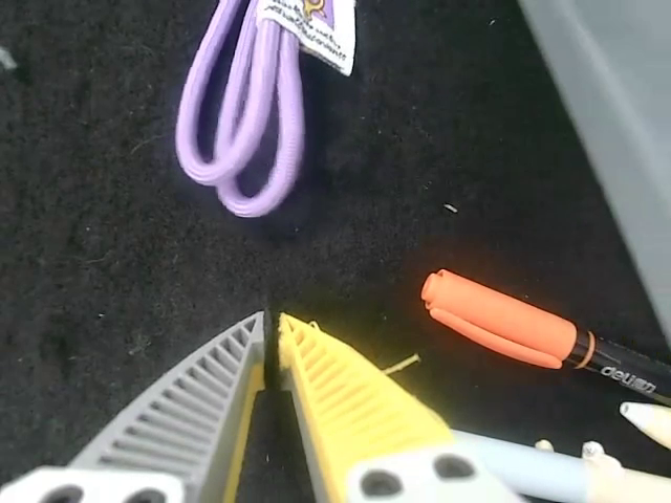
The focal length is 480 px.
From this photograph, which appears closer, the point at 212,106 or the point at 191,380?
the point at 191,380

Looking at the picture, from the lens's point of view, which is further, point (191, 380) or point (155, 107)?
point (155, 107)

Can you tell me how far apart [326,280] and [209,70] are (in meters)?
0.069

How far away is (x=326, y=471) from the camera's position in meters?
0.079

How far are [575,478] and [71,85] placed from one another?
6.89 inches

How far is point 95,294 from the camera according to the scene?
0.447 feet

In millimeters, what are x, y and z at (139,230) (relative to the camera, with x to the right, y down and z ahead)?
(-53, -4, 137)

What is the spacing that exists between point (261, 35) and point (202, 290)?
72 mm

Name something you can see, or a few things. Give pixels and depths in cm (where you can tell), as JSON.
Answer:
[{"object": "looped purple cord", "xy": [246, 126]}, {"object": "smooth orange pen", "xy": [497, 322], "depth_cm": 12.7}]

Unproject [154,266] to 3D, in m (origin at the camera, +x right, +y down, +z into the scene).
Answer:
(-0.048, 0.006, 0.137)

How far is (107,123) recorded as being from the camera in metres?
0.140

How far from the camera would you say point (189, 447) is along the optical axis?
8.1 centimetres

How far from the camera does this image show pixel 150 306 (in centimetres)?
13.6

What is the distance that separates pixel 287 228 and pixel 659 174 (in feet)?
0.358

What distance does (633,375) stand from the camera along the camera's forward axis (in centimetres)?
13.0

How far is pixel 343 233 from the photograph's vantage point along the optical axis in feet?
0.451

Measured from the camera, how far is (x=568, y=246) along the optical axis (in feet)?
0.452
